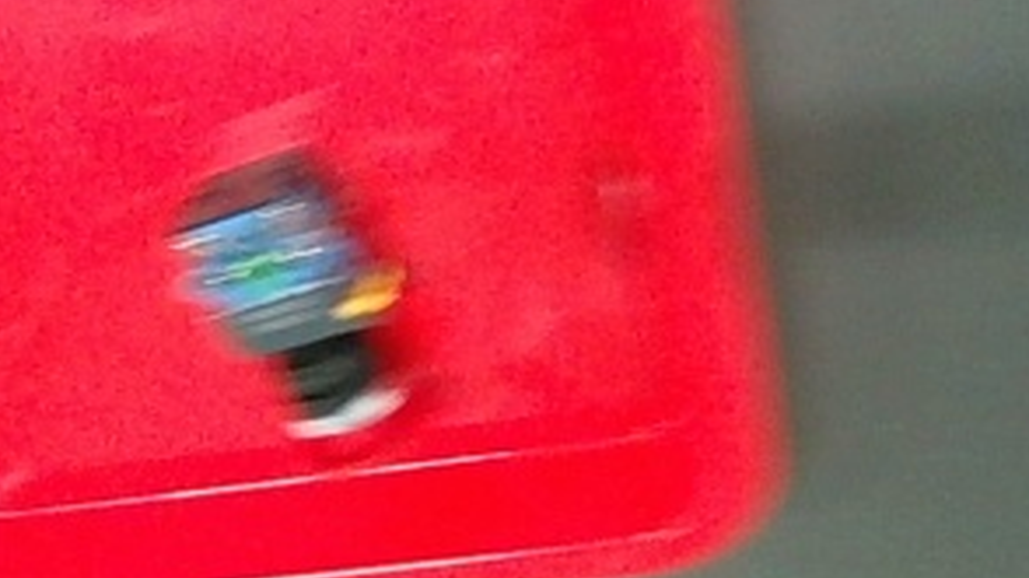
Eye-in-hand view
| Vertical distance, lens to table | 30 cm. |
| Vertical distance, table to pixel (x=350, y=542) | 2 cm. |
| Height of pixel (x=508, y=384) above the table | 0 cm. |
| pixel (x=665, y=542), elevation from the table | 3 cm. |
